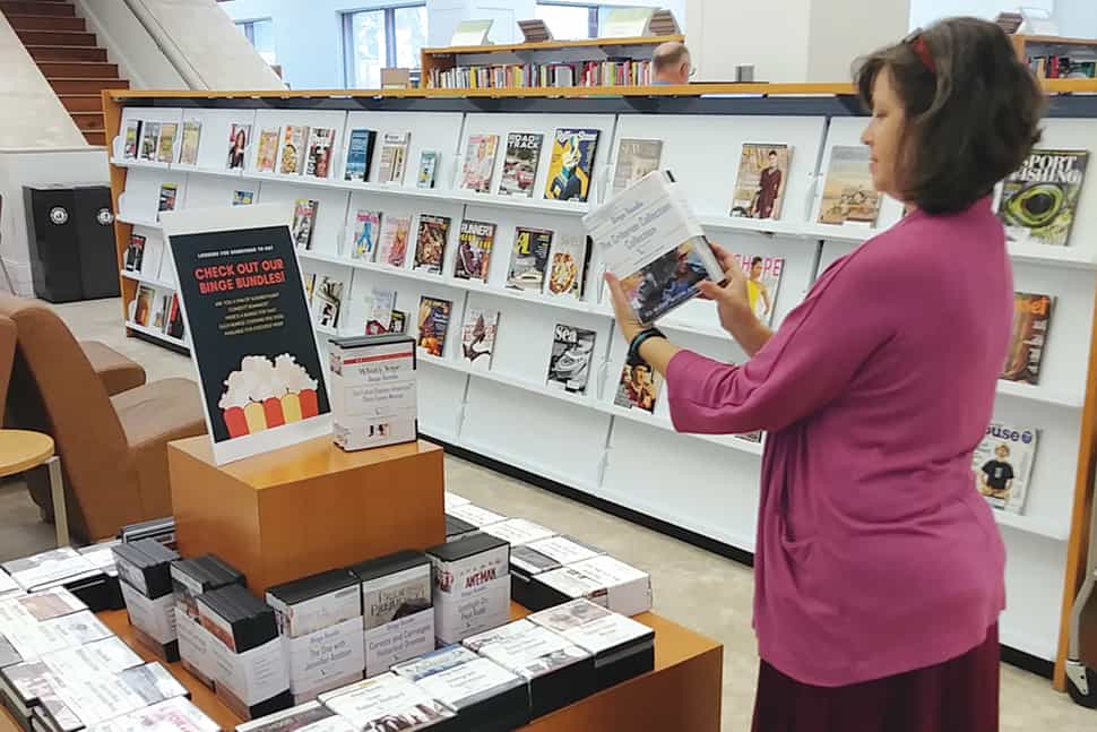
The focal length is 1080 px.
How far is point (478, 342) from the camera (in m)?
4.617
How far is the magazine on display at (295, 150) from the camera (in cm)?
558.8
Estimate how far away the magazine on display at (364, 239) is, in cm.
517.6
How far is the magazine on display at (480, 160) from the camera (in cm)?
450.0
